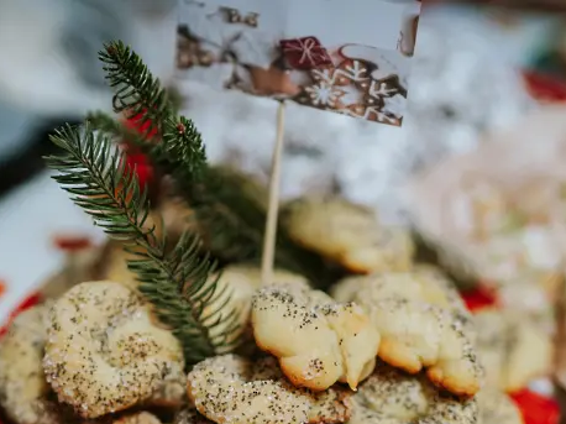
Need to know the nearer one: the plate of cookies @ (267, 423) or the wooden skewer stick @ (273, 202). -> Of the plate of cookies @ (267, 423) and the wooden skewer stick @ (273, 202), the one in front from the camera's view is the plate of cookies.
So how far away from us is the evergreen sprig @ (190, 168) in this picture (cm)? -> In camera coordinates, the evergreen sprig @ (190, 168) has a depth of 39.8 centimeters.
